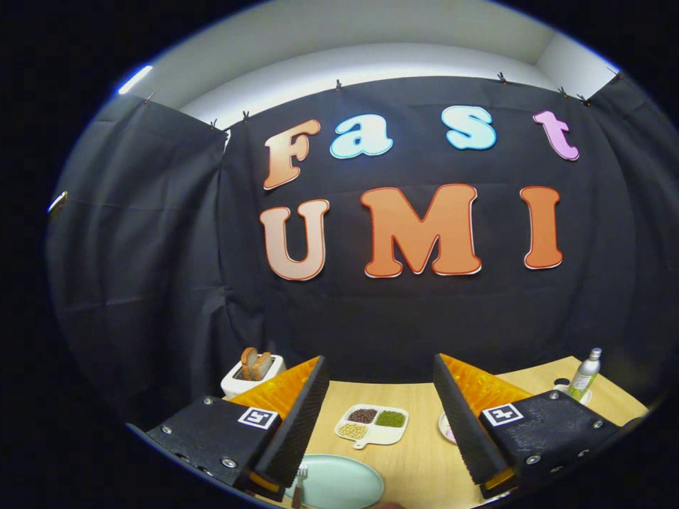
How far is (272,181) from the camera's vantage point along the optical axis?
2.756 ft

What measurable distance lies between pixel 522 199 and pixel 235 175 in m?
1.11

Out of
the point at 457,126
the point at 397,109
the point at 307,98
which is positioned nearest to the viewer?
the point at 457,126

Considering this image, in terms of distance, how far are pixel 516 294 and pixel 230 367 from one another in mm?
1203

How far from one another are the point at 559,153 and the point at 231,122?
1.48m

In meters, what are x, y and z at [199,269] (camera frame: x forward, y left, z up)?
(0.880, 0.617, -0.066)

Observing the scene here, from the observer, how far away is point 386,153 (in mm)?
673

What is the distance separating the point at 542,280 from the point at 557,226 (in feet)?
0.69

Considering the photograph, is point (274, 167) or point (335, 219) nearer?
point (335, 219)

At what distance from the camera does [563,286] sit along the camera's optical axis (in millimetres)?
483

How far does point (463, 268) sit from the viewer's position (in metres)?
0.61

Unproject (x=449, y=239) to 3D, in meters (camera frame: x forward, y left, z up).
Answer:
(0.623, -0.319, 0.054)

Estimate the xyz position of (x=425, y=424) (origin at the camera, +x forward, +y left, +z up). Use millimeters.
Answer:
(375, -178, -463)

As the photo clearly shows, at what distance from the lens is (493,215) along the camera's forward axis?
567mm

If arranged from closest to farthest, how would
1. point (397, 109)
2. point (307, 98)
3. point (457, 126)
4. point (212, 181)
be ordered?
point (457, 126) → point (397, 109) → point (307, 98) → point (212, 181)

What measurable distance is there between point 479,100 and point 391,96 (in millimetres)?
322

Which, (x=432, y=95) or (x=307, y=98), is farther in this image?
(x=307, y=98)

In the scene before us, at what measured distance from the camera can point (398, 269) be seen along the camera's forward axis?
2.256 feet

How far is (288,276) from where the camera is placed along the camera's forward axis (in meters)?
0.84

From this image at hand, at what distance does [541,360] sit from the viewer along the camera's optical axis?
0.51 m

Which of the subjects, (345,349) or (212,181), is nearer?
(345,349)

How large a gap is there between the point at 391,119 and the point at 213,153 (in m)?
0.84

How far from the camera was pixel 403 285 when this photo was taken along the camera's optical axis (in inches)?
27.04
